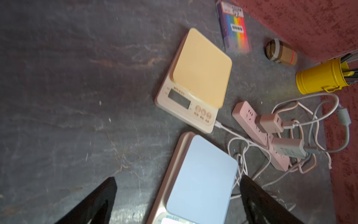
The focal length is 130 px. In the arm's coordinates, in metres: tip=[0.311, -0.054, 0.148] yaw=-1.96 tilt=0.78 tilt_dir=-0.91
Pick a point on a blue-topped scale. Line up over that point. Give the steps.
Blue-topped scale: at (202, 175)
Spot straight below the gripper: (142, 156)
Gap right in the picture ≈ 0.101 m
Gap up in the picture ≈ -0.033 m
Picture right, in the arm's axes = (cos(yaw), sin(yaw)) = (cos(-1.96), sin(-1.96)) = (-0.379, -0.925)
Picture up, in the arm's axes = (-sin(yaw), cos(yaw)) = (0.925, -0.379)
Move = gap right × picture right + gap up × picture up = 0.101 × (-0.379, -0.925) + (-0.033) × (0.925, -0.379) = (-0.069, -0.081) m
Target = tip + move = (0.311, -0.054) + (-0.069, -0.081) = (0.242, -0.135) m
Length of the move = √((-0.069)² + (-0.081)²) = 0.106 m
Lined up before the move (within 0.02 m)? 0.106 ≥ 0.02, so no
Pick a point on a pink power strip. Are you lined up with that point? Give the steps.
Pink power strip: at (245, 115)
Spot straight below the gripper: (142, 156)
Gap right in the picture ≈ 0.240 m
Gap up in the picture ≈ 0.080 m
Picture right, in the arm's axes = (cos(yaw), sin(yaw)) = (cos(-1.96), sin(-1.96)) = (-0.379, -0.925)
Picture up, in the arm's axes = (-sin(yaw), cos(yaw)) = (0.925, -0.379)
Move = gap right × picture right + gap up × picture up = 0.240 × (-0.379, -0.925) + 0.080 × (0.925, -0.379) = (-0.017, -0.252) m
Target = tip + move = (0.311, -0.054) + (-0.017, -0.252) = (0.294, -0.306) m
Length of the move = √((-0.017)² + (-0.252)²) = 0.253 m
Lined up (within 0.02 m)? 0.253 ≥ 0.02, so no
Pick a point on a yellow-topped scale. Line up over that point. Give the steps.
Yellow-topped scale: at (199, 70)
Spot straight below the gripper: (142, 156)
Gap right in the picture ≈ 0.098 m
Gap up in the picture ≈ 0.155 m
Picture right, in the arm's axes = (cos(yaw), sin(yaw)) = (cos(-1.96), sin(-1.96)) = (-0.379, -0.925)
Picture up, in the arm's axes = (-sin(yaw), cos(yaw)) = (0.925, -0.379)
Move = gap right × picture right + gap up × picture up = 0.098 × (-0.379, -0.925) + 0.155 × (0.925, -0.379) = (0.106, -0.149) m
Target = tip + move = (0.311, -0.054) + (0.106, -0.149) = (0.417, -0.203) m
Length of the move = √(0.106² + (-0.149)²) = 0.183 m
Lined up before the move (within 0.02 m)? 0.183 ≥ 0.02, so no
